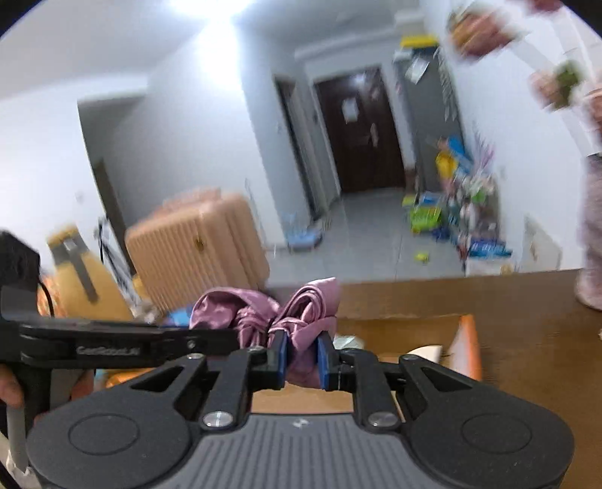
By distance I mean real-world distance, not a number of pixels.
Operator: Length of the straight line joining the spot at pixel (204, 240) and the spot at pixel (519, 394)?
Robot: 54.1 centimetres.
Operator: Length of the straight line joining the spot at pixel (341, 223) and the spot at pixel (346, 105)?
Robot: 216.7 centimetres.
Operator: Length of the straight line joining the spot at pixel (459, 301) and the spot at pixel (351, 251)?
Robot: 222.4 centimetres.
Operator: The spot at pixel (346, 105) or the spot at pixel (204, 240): which one is nearer the camera?
Robot: The spot at pixel (204, 240).
Operator: Compute the depth of the spot at pixel (341, 223) in camera coordinates.
Robot: 345.4 centimetres.
Operator: I'd like the distance from the camera to the spot at pixel (519, 394).
Robot: 23.1 centimetres.
Operator: Is it the spot at pixel (351, 251) or the spot at pixel (459, 301) that's farther from the camera?
Robot: The spot at pixel (351, 251).
Operator: Camera-to-spot at pixel (153, 236) range?
Robot: 52.8 centimetres.
